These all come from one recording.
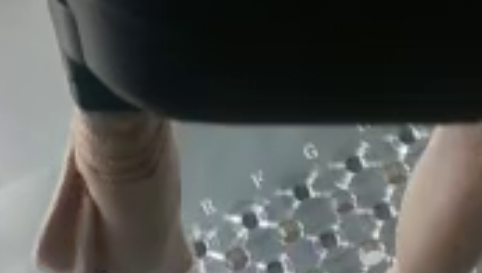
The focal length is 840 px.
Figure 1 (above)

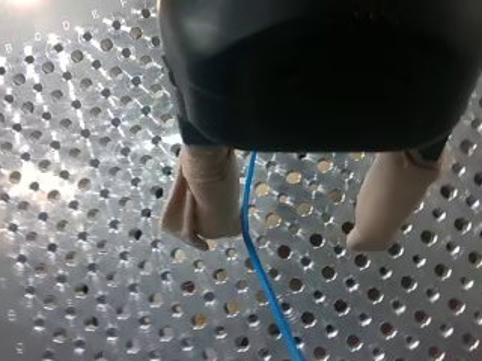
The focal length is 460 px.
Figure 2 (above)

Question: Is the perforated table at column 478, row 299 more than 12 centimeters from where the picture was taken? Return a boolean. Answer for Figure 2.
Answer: true

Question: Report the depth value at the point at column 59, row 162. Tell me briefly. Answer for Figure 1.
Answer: I'd estimate 31.8 centimeters.

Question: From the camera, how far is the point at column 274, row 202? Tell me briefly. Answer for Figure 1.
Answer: That's 28.5 centimeters.

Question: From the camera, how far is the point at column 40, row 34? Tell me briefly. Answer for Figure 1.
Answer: Depth: 125.7 centimeters.

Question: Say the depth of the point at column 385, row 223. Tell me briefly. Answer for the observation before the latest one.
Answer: 27.1 centimeters from the camera.

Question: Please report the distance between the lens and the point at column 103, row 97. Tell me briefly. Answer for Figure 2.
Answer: Around 29.4 centimeters.

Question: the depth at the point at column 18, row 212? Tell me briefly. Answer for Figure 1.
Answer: That's 31.1 centimeters.

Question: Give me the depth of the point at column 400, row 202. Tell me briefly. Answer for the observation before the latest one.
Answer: Roughly 27.3 centimeters from the viewpoint.

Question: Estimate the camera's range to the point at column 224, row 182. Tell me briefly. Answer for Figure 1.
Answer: 29.4 centimeters.

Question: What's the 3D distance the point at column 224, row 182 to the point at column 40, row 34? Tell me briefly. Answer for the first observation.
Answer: Just about 101.9 centimeters.

